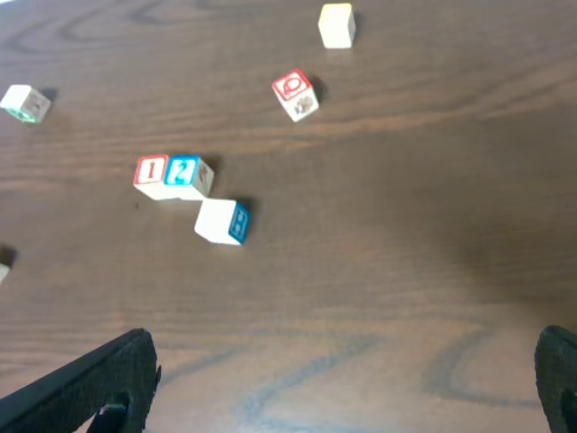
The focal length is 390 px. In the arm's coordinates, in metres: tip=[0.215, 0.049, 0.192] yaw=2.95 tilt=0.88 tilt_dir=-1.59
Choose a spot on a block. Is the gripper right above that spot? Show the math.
Block: pixel (221, 224)
Where the gripper would land: (399, 382)
Gap right in the image ≈ -0.135 m
Gap up in the image ≈ 0.118 m
Image right, in the arm's axes = (cos(yaw), sin(yaw)) = (cos(2.95), sin(2.95)) = (-0.982, 0.190)
Image up, in the arm's axes = (-sin(yaw), cos(yaw)) = (-0.190, -0.982)
Move = gap right × image right + gap up × image up = -0.135 × (-0.982, 0.190) + 0.118 × (-0.190, -0.982) = (0.110, -0.142) m
Goal = tip + move = (0.215, 0.049) + (0.110, -0.142) = (0.325, -0.093) m
Distance to move = √(0.110² + (-0.142)²) = 0.180 m
Lined up (within 0.02 m)? 0.180 ≥ 0.02, so no
